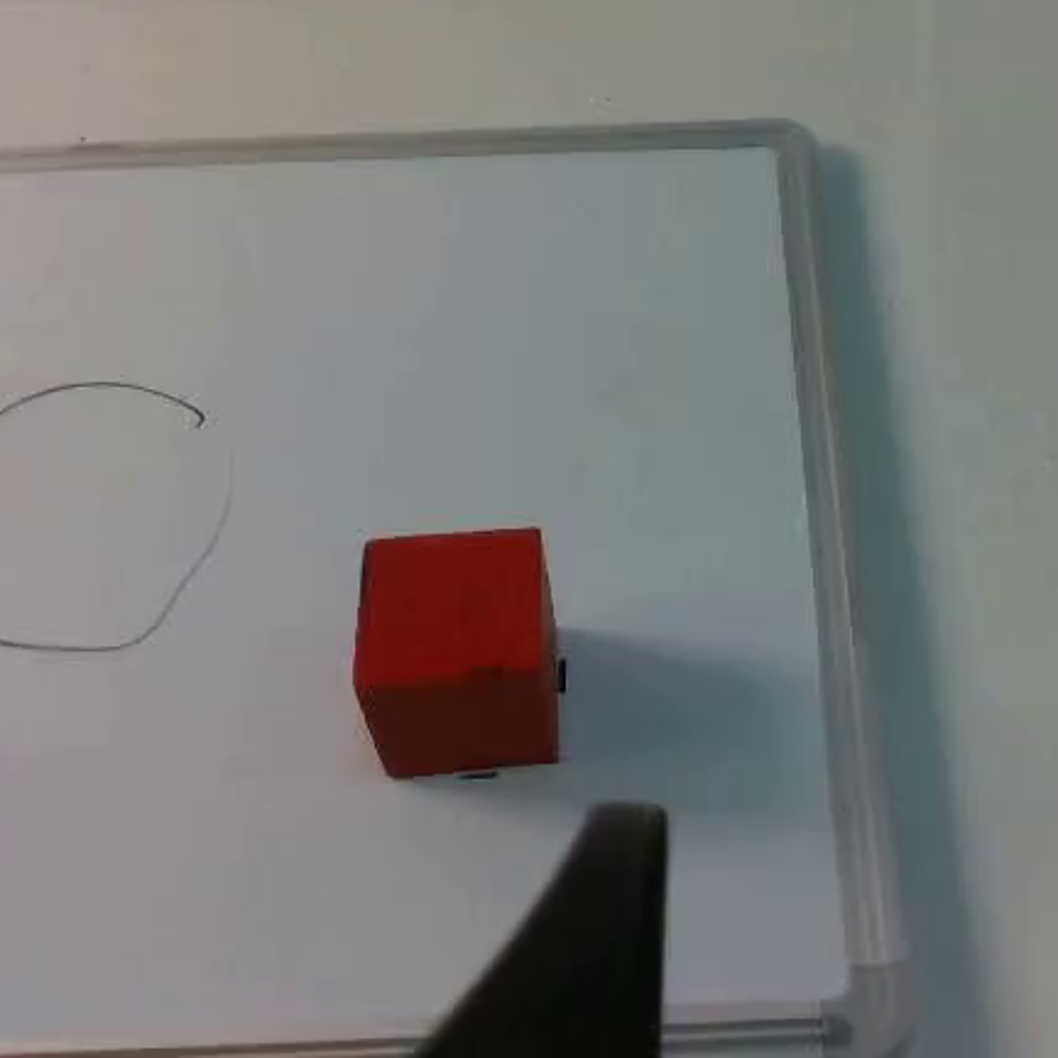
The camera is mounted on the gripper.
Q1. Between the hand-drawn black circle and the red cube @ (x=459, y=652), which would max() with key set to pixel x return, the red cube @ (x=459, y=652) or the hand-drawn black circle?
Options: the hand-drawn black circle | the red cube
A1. the red cube

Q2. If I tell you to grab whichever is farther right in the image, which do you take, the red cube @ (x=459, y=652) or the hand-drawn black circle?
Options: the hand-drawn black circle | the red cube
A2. the red cube

